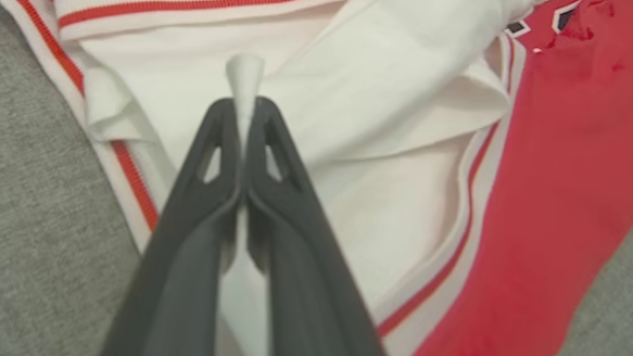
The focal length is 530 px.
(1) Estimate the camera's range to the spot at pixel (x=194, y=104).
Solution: 13.8 centimeters
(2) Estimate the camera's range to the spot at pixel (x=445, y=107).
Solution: 16.1 centimeters
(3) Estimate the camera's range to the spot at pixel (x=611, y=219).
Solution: 19.7 centimeters
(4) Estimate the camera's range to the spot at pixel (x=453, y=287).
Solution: 14.5 centimeters
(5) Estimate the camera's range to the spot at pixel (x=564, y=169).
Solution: 19.6 centimeters
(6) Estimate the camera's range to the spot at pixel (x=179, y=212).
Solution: 7.8 centimeters
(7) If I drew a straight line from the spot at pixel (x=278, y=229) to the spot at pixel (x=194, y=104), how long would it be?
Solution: 7.0 centimeters
